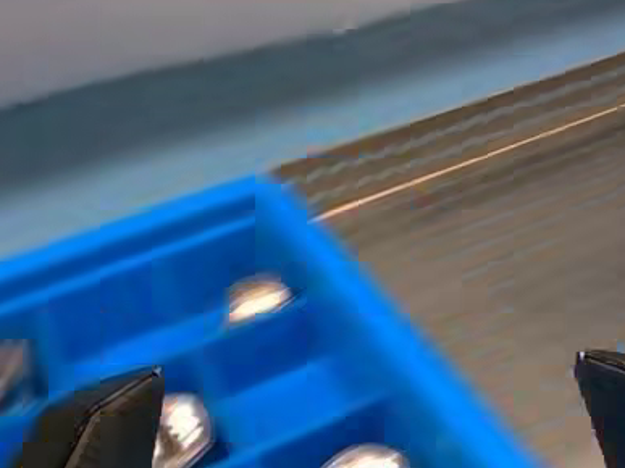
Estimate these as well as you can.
i need the depth for pixel 360,284
About 242 mm.
Tell me how much more distant pixel 475,200 is than pixel 91,283.
About 103 mm.
pixel 553,179 further than 700 mm from cam
True or false?
False.
